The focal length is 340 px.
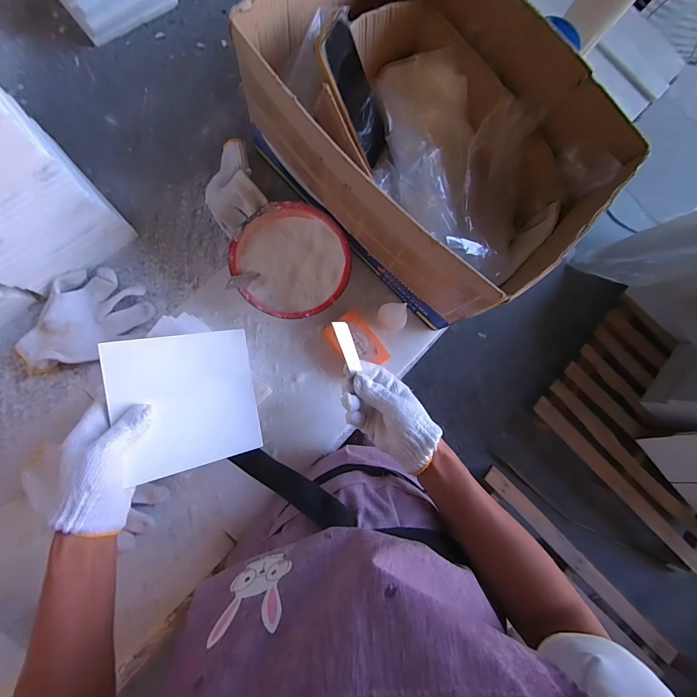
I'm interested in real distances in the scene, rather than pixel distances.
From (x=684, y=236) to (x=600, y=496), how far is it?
96.6 cm

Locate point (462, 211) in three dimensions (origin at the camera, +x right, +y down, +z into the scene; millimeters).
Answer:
(166, -199, 492)

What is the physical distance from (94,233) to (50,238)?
4.7 centimetres

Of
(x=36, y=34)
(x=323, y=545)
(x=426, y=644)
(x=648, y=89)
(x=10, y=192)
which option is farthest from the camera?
(x=648, y=89)

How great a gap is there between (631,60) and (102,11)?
916 mm

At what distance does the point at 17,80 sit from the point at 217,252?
39.5cm

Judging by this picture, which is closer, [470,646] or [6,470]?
[470,646]

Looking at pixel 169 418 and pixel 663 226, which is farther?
pixel 663 226

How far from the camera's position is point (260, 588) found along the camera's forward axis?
9.93 inches

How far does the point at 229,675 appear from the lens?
193 millimetres

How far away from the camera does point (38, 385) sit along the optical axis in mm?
475

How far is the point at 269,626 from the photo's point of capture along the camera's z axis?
21.8 cm

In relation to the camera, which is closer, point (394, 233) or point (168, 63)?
point (394, 233)

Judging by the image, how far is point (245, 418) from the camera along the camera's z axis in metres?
0.425

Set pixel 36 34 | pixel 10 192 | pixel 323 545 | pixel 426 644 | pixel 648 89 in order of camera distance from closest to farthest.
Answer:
pixel 426 644 < pixel 323 545 < pixel 10 192 < pixel 36 34 < pixel 648 89

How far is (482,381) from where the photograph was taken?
4.453ft

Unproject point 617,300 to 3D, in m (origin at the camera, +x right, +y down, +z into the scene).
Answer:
(1.035, -0.183, 1.296)

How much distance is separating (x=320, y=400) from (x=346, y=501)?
0.169 m

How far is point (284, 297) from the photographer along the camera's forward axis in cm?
49.3

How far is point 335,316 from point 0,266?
0.412m

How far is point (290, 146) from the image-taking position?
16.58 inches

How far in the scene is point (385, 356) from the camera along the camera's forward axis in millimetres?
498

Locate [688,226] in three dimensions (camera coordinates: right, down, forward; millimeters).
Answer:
(1154, -414, 1144)
